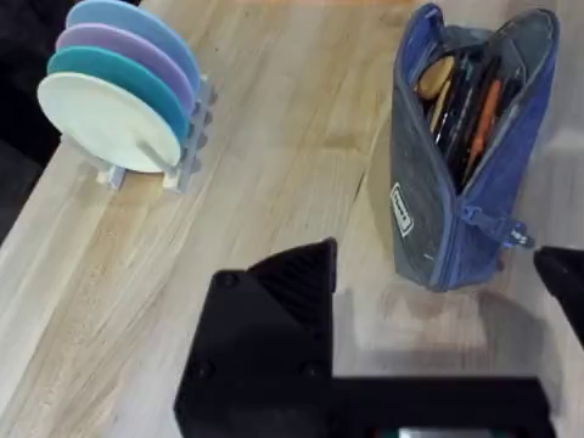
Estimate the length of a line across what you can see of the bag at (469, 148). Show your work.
Real size ~ 9.7 cm
Edges: (391, 143), (530, 152)
Apparent size = sqrt((530 - 391)**2 + (152 - 143)**2) = 139 px
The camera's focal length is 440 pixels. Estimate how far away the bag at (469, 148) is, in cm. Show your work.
Depth = focal length * real size / apparent size = 440 * 9.7 / 139 = 30.7 cm
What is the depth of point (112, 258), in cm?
39.9
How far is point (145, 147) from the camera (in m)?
0.368
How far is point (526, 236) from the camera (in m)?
0.284
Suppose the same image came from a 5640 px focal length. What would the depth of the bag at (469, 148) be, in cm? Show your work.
Depth = focal length * real size / apparent size = 5640 * 9.7 / 139 = 393.6 cm
